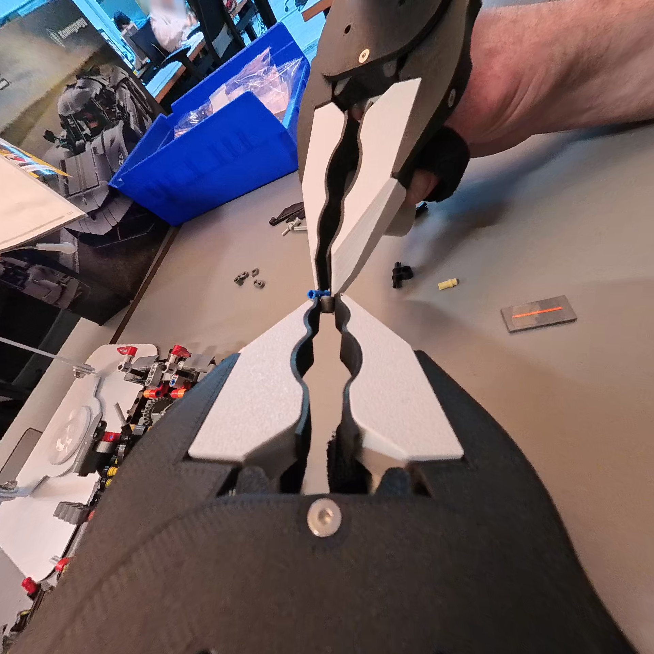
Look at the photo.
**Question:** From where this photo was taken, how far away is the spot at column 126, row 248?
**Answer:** 0.429m

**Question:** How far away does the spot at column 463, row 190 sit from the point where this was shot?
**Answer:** 0.230m

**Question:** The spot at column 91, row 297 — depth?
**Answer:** 0.397m

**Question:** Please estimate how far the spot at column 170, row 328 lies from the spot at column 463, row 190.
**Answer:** 0.346m

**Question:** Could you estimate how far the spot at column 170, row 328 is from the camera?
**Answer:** 0.338m

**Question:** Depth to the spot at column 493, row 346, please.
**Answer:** 0.164m

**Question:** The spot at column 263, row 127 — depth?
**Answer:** 0.327m

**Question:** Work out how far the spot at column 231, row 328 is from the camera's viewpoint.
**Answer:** 0.285m

